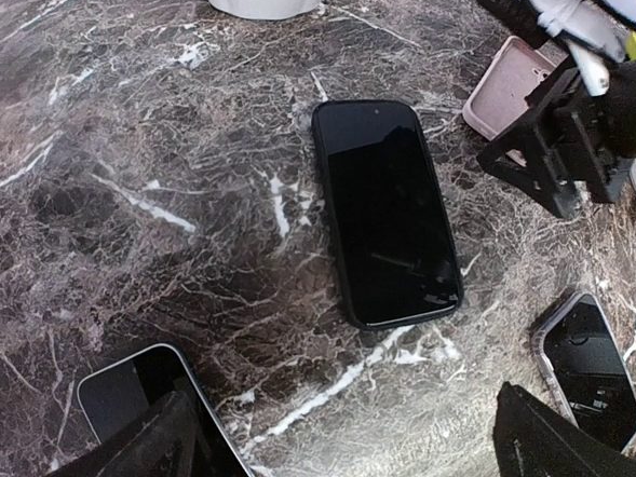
So is the black case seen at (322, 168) left of the fingers, or right of them? left
So is the white bowl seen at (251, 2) left of the fingers, or right of them? left
So is the phone seen at (400, 276) left of the fingers, or right of them? right
Looking at the wrist camera feed, what's the up/down separation between the white bowl and the gripper's pointing line (cm)? Count down as positive. -13.9
What is the vertical displacement of the black case from the gripper axis in the gripper's frame (cm)? Positive means down. -2.3
how far do I still have to push forward to be even with the phone seen at (400, 276)
[cm] 11.9
How far is the black case beyond where the jaws currently end, along the gripper axis (cm)? 16.0
